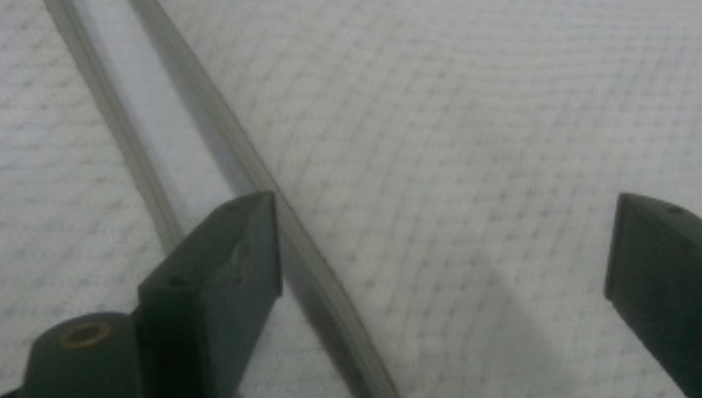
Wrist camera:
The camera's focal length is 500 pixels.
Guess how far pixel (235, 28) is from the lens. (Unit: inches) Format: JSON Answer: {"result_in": 5.5}
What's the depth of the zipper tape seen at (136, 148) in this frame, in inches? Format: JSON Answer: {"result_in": 5.1}
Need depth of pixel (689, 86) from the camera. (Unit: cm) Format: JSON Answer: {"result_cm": 16.8}
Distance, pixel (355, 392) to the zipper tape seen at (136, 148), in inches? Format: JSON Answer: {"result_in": 3.1}
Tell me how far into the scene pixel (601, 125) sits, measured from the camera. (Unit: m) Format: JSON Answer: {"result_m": 0.155}
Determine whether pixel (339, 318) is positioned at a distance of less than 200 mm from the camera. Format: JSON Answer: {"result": true}
